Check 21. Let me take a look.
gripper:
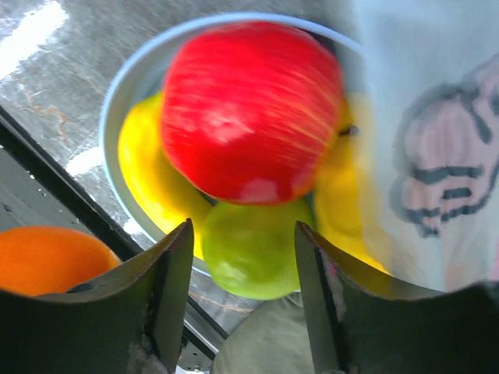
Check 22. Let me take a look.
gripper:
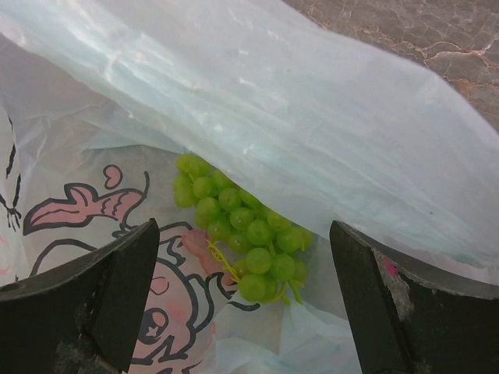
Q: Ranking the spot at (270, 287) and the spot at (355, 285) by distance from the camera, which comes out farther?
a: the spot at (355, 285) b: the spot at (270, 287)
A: b
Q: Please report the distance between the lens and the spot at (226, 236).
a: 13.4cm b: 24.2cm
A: b
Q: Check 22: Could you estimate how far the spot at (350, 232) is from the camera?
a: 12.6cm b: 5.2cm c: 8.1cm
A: a
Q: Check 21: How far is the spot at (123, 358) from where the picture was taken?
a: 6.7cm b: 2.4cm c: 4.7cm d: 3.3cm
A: a
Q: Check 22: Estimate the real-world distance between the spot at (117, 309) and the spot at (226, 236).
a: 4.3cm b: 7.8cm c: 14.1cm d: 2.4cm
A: c
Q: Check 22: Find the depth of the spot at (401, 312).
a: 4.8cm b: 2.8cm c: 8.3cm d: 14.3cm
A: c
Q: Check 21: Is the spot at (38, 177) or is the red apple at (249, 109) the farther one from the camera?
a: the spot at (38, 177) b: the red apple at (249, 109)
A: a
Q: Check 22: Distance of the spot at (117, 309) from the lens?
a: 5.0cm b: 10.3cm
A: b
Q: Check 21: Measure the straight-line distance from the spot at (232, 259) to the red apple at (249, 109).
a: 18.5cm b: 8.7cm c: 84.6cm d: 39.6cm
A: b
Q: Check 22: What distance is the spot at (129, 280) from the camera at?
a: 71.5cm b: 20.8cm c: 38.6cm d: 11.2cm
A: d
